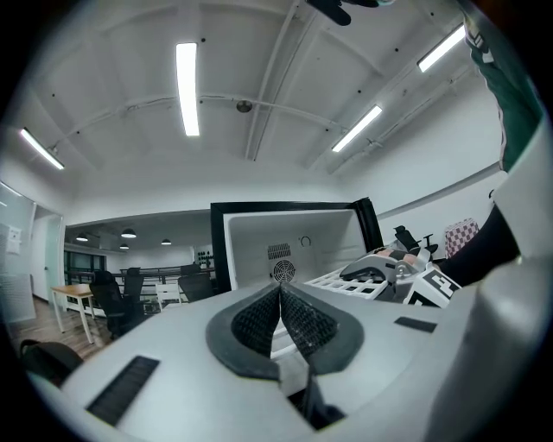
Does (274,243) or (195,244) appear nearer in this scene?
(274,243)

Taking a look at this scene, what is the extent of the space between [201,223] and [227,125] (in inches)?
102.25

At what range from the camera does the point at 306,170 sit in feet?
11.795

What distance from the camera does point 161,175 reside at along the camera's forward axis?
6.941ft

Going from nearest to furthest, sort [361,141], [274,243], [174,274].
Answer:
[274,243], [174,274], [361,141]

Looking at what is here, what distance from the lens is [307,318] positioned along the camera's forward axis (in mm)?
70

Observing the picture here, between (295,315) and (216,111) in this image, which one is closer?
(295,315)

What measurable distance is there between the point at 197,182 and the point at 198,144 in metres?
0.852

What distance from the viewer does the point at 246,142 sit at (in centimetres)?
262.8

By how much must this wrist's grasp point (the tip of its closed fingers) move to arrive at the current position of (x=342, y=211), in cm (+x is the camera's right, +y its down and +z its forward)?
(19.5, -8.2, 27.0)

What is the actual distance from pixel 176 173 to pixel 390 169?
4912mm

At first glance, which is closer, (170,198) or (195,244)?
(170,198)

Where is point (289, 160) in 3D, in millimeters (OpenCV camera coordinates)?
(346, -1650, 3362)

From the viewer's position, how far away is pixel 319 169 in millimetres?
3805

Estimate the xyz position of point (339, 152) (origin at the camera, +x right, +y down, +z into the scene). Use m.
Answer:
(1.672, -1.845, 3.102)

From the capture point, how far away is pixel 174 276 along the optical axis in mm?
2023

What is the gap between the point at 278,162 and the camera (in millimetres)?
3281

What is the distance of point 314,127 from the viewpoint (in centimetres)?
239.4

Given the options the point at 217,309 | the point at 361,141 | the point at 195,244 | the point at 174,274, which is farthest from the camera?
the point at 195,244

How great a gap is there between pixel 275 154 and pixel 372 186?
9.009ft

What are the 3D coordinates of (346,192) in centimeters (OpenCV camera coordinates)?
(221.8, -91.7, 387.6)

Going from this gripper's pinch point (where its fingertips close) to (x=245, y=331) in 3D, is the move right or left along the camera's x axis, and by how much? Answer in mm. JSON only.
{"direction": "left", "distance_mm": 26}

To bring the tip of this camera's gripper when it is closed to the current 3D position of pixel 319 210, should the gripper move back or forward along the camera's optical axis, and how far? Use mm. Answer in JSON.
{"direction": "forward", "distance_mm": 229}

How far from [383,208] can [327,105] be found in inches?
108.30

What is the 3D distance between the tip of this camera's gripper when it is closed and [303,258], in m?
0.423

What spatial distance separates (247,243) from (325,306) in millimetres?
396

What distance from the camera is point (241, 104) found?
124.2cm
